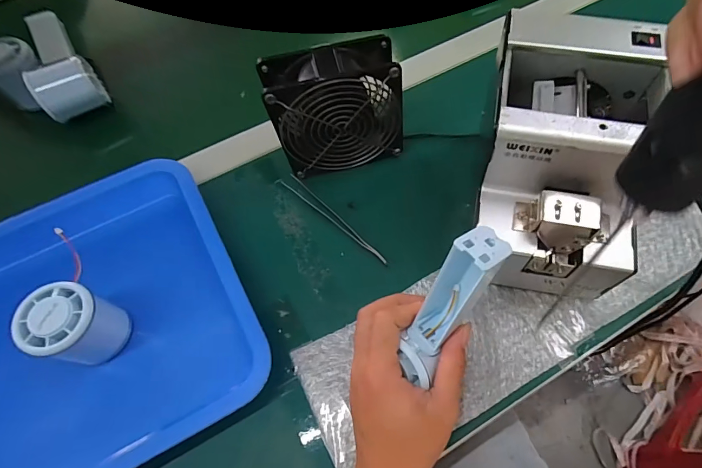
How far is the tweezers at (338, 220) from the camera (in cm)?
40.3
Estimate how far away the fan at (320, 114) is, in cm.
38.5
